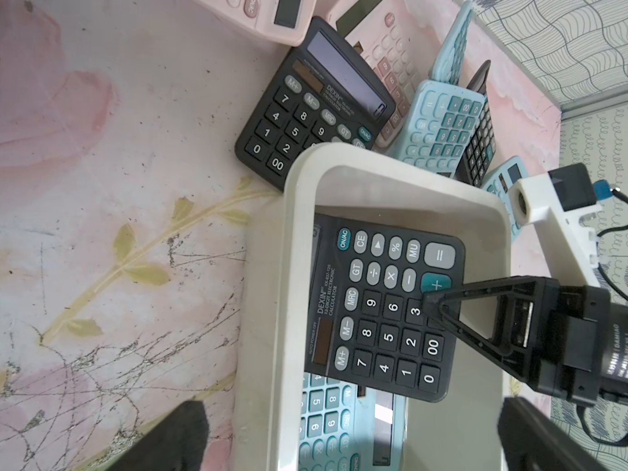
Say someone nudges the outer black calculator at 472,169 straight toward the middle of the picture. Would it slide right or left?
left

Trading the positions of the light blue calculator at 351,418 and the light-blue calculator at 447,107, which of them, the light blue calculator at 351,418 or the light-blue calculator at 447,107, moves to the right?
the light blue calculator

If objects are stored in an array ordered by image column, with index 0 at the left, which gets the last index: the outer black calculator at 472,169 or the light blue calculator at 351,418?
the outer black calculator

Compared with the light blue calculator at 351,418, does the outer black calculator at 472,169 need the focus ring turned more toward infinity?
yes

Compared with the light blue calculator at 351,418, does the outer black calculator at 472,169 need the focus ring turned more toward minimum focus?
no

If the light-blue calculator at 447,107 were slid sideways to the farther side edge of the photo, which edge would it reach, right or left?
left

